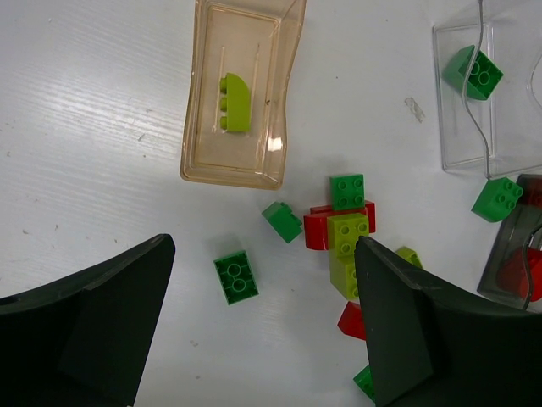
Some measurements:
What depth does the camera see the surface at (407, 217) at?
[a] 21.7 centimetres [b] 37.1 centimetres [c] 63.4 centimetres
[b]
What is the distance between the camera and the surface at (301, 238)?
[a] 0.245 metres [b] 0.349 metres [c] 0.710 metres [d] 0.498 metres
[b]
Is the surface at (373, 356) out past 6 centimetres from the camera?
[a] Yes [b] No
[a]
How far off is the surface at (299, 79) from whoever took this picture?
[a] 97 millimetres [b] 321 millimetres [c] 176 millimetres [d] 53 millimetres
[b]
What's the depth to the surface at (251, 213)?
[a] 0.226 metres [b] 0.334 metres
[b]
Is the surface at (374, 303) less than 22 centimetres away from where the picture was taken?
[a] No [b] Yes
[b]
